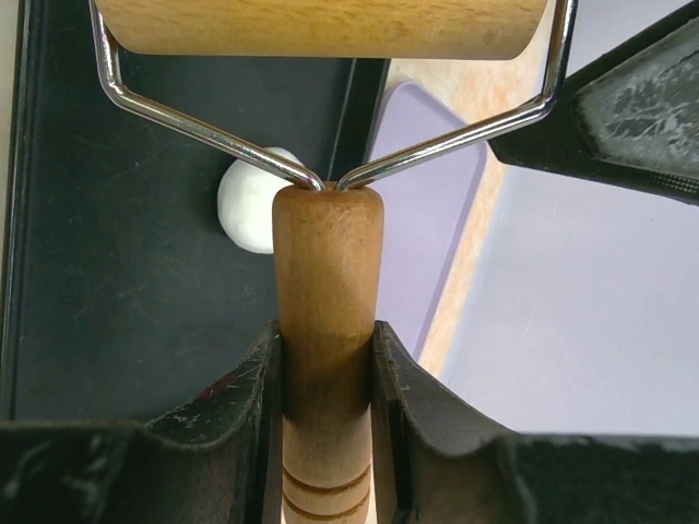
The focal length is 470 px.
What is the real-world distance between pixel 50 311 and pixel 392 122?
1.009 feet

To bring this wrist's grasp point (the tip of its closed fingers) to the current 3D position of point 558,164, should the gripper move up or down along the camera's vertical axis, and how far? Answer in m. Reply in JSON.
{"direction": "up", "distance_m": 0.051}

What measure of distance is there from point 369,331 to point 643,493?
0.10 meters

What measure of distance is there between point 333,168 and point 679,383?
480 millimetres

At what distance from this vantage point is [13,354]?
0.24 metres

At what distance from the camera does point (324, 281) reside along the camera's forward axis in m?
0.11

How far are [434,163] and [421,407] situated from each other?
1.469 feet

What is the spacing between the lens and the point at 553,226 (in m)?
0.64

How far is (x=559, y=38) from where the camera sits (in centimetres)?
10.0

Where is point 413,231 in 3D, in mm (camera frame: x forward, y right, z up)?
(513, 69, 32)

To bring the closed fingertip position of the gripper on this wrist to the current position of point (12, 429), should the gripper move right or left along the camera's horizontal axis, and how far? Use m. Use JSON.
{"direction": "left", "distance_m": 0.019}

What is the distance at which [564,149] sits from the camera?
0.14 meters

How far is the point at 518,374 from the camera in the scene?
0.66 metres

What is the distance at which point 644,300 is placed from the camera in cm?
57.0

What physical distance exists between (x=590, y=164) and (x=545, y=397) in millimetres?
571

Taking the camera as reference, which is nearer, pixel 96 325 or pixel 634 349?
pixel 96 325

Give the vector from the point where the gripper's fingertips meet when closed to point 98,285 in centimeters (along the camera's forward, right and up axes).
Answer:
(11.8, -13.8, 0.8)

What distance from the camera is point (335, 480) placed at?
0.442ft

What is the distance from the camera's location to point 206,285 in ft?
1.07

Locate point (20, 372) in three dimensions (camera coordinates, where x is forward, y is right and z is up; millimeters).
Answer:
(248, -176, -59)

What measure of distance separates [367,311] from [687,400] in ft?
1.93

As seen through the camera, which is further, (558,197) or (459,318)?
(459,318)

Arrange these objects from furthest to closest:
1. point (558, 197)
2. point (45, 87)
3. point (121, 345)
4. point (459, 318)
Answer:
point (459, 318) → point (558, 197) → point (121, 345) → point (45, 87)

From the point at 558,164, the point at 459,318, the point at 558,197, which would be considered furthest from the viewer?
the point at 459,318

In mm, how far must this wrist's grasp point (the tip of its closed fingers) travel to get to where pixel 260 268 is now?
220

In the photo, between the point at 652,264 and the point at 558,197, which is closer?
the point at 652,264

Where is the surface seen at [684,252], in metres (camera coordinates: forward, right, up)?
(0.548, 0.390, 0.011)
